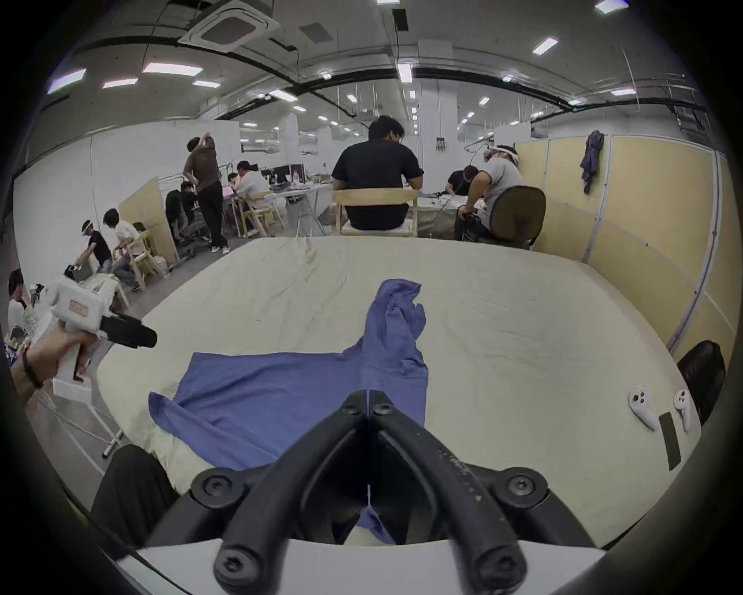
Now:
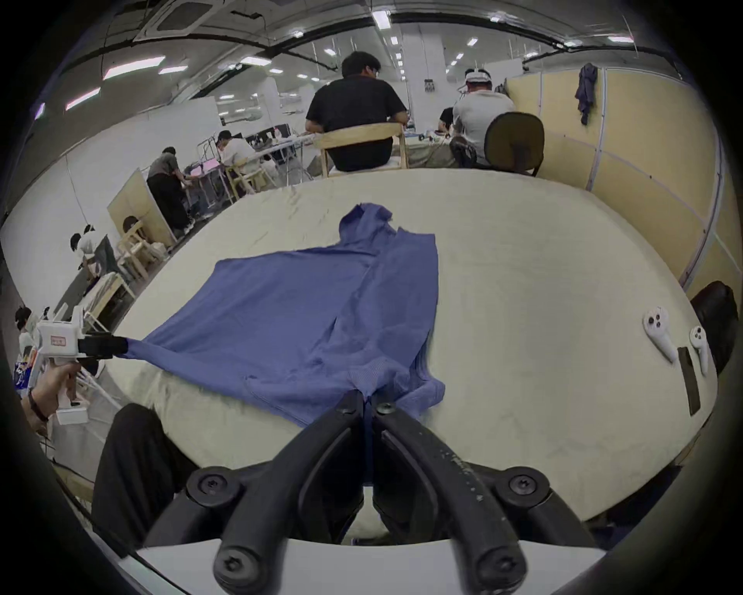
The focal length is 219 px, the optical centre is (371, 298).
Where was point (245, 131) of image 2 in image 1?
[262, 163]
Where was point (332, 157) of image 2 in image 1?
[348, 213]
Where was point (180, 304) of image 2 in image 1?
[187, 349]
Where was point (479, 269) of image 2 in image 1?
[489, 362]
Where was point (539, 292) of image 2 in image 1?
[539, 384]
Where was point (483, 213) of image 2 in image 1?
[492, 299]
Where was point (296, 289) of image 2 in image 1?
[318, 366]
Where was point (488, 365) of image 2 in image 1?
[493, 452]
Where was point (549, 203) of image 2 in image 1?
[551, 285]
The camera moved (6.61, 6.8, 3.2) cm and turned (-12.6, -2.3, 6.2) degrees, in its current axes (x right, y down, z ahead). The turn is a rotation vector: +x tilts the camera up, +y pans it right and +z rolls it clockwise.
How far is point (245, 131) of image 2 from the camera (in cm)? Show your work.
In image 1: (262, 163)
Lens distortion: too large to triangulate
Depth by eye ≈ 518.3 cm
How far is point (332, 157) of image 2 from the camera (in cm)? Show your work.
In image 1: (348, 213)
Lens distortion: too large to triangulate
Depth by eye ≈ 115.3 cm
